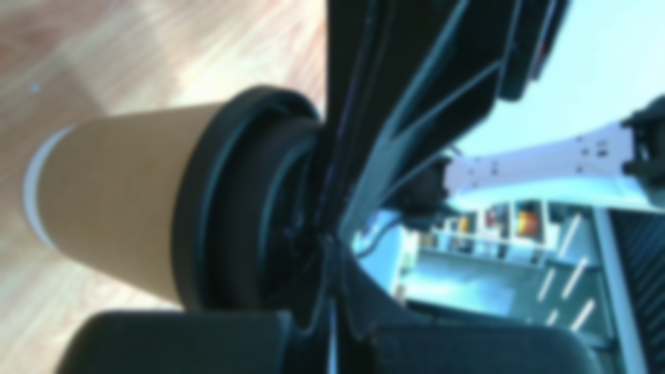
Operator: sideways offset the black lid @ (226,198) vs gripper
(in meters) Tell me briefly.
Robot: 0.029 m to the left, approximately.
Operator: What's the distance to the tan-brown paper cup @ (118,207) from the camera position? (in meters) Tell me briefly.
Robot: Maybe 0.107 m.
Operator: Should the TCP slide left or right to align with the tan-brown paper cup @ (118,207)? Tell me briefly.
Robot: Easy: left.
